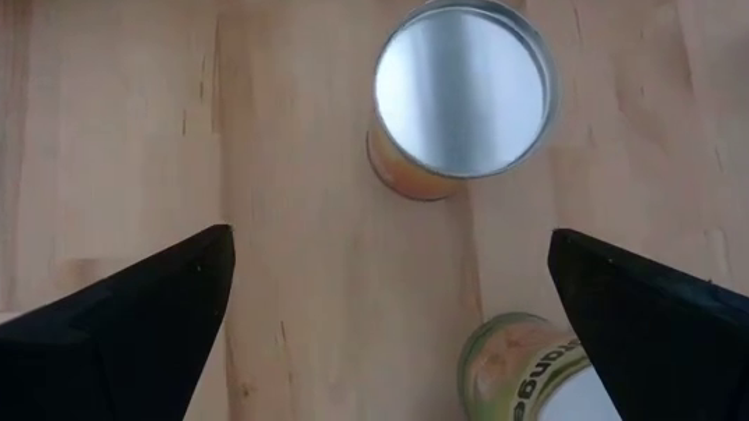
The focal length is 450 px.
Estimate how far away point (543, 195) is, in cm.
25.3
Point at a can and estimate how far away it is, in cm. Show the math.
Pixel: (465, 77)
Endpoints: (374, 97), (557, 97)
Apparent size = 557 - 374 = 183 px
True size ≈ 6.6 cm
Depth = focal length * true size / apparent size = 450 * 6.6 / 183 = 16.2 cm
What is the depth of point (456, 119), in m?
0.160
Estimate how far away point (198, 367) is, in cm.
8.8
